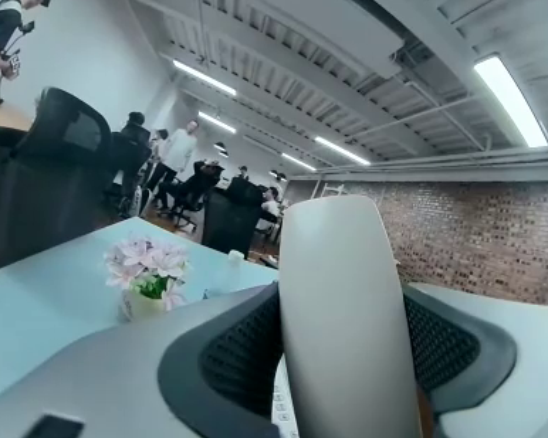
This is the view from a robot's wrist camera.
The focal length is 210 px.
the spot at pixel (426, 369) distance from viewpoint:
6.2 centimetres
the spot at pixel (510, 19)/the handset at pixel (342, 356) farther from lens:
The spot at pixel (510, 19)
depth of the spot at pixel (247, 230):
172.0 centimetres
shallower of the spot at pixel (365, 65) and the spot at pixel (256, 38):
The spot at pixel (365, 65)
